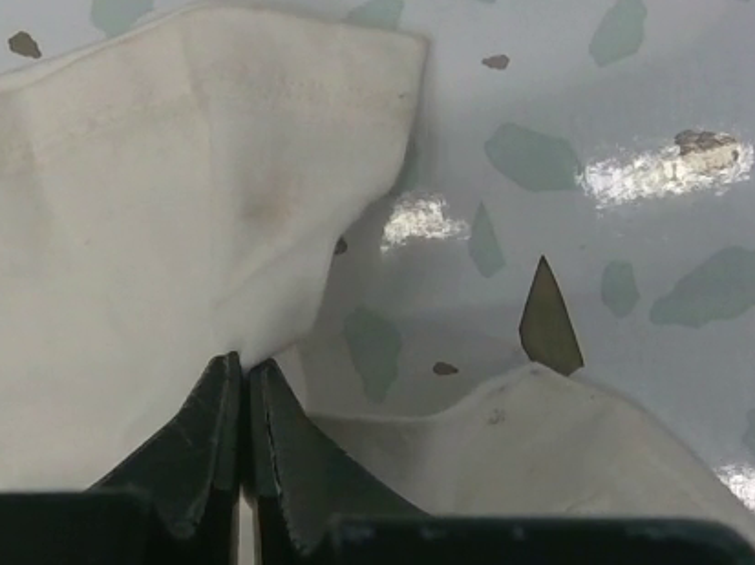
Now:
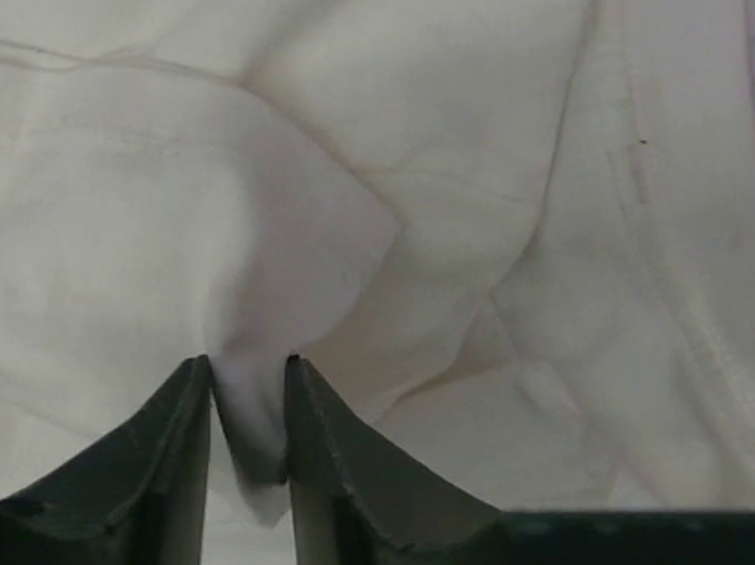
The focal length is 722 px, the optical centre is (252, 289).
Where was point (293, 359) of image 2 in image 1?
moved
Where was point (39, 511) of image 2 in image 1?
on the gripper
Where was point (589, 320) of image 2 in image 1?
out of view
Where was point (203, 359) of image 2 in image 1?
moved
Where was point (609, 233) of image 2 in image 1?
out of view
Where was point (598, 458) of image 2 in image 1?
out of view
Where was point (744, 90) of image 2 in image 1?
out of view
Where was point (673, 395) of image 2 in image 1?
out of view
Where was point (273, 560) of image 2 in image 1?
out of view
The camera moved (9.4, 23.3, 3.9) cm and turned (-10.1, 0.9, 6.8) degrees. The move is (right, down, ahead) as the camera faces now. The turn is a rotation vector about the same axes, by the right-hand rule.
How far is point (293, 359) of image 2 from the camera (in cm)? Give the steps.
In image 1: it moved, so can't triangulate
Depth by eye ≈ 14.6 cm
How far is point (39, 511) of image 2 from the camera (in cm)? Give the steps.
In image 1: it moves with the camera, so can't triangulate
Depth by eye ≈ 7.2 cm
